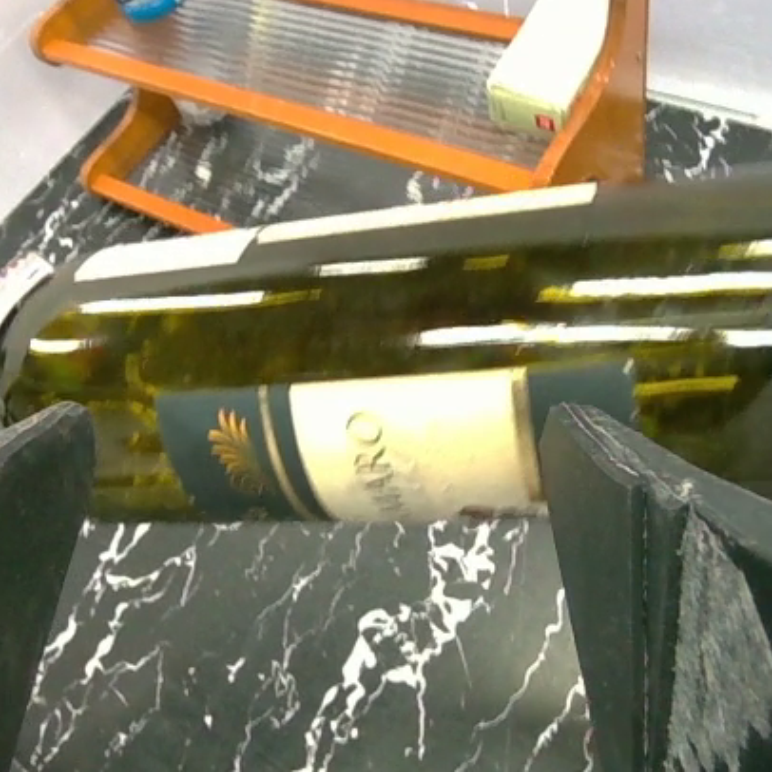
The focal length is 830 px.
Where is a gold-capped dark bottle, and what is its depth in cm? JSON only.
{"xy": [318, 367], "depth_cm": 16.5}
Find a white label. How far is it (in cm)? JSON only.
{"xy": [413, 440], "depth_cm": 15.9}
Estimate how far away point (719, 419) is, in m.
0.14
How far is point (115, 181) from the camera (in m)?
0.80
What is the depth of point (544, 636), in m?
0.51
